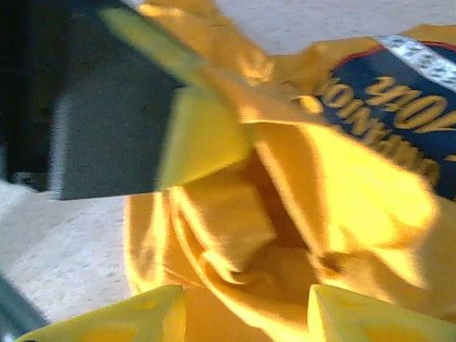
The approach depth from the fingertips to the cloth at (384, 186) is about 4.0 cm.
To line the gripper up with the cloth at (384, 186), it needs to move 4.7 cm to the right.
